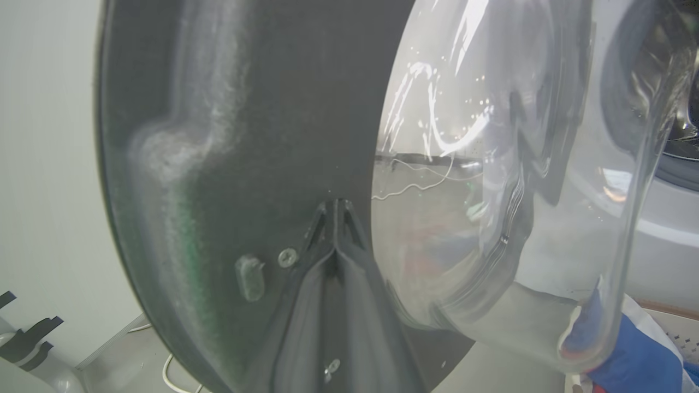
Taking depth into account, the point at (x=491, y=373) and the point at (x=119, y=377) are 34.4 inches apart.
Out of the point at (x=119, y=377) and the point at (x=491, y=373), closest to the camera is the point at (x=491, y=373).
distance from the point at (x=129, y=369) to the point at (x=136, y=357) is roughly 1.3 inches
Relative to the camera, the point at (x=136, y=357) sits at a depth of 27.6 inches.
From the viewpoint of this photo, the point at (x=129, y=369) is 26.4 inches away.
As far as I can tell, the point at (x=134, y=370) is 26.4 inches from the camera.
The distance separating the point at (x=137, y=379) and the point at (x=134, y=370) is roughly 1.4 inches.
